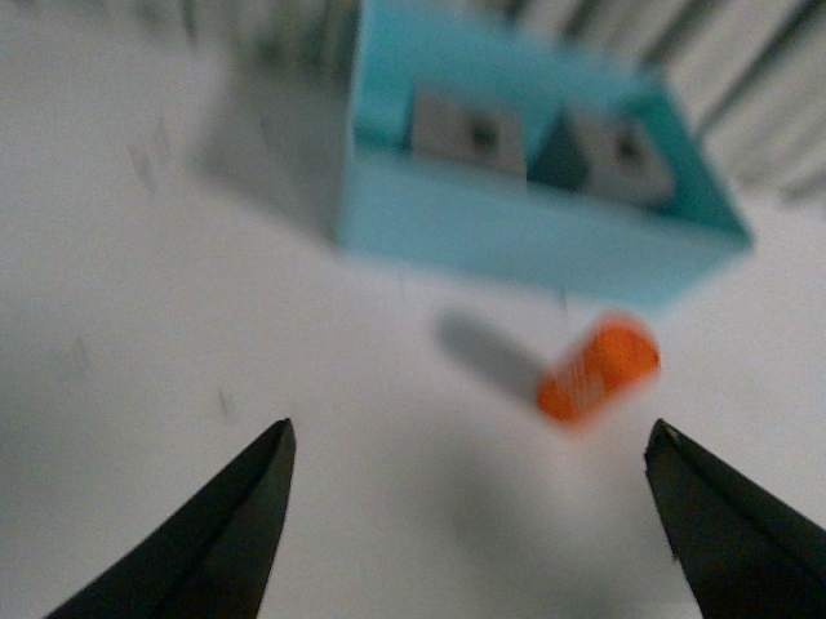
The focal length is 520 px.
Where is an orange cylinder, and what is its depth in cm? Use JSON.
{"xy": [598, 369], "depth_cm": 32.5}
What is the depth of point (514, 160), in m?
0.422
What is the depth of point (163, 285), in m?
0.365
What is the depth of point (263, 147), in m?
0.479
